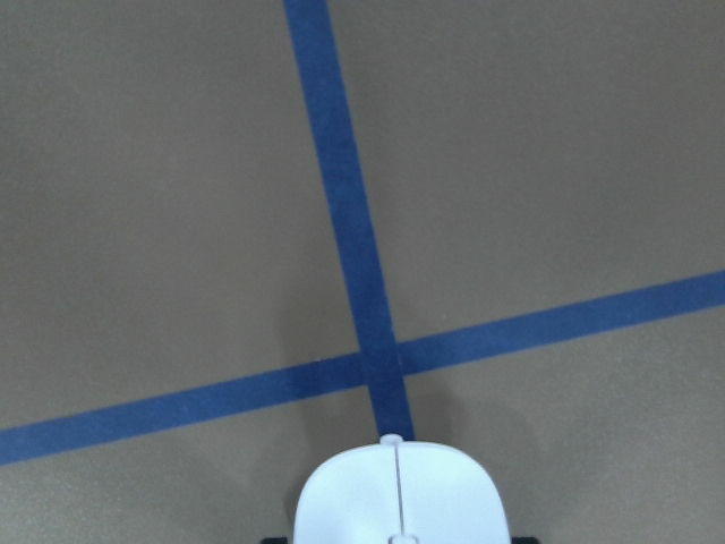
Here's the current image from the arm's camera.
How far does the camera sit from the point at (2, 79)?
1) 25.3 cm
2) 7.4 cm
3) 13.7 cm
3) 13.7 cm
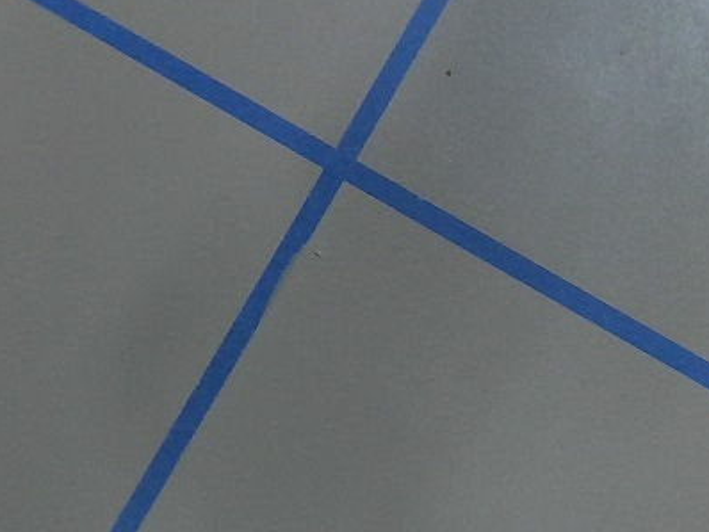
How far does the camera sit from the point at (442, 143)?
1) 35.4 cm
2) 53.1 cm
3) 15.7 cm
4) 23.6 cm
1) 35.4 cm
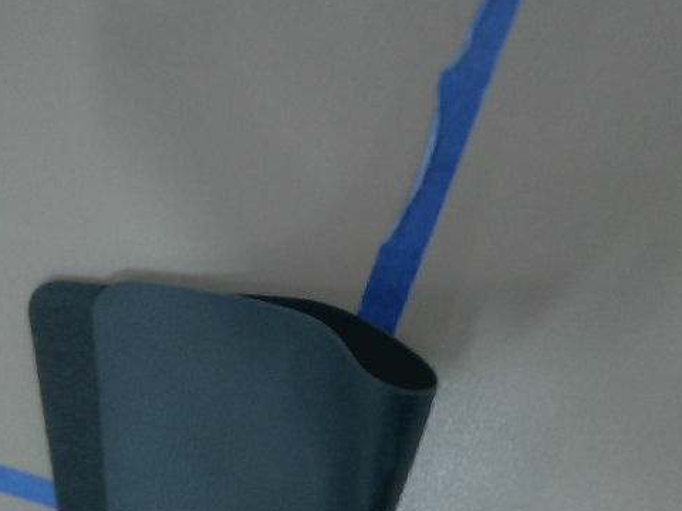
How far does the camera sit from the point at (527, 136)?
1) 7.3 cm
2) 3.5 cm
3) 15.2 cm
3) 15.2 cm
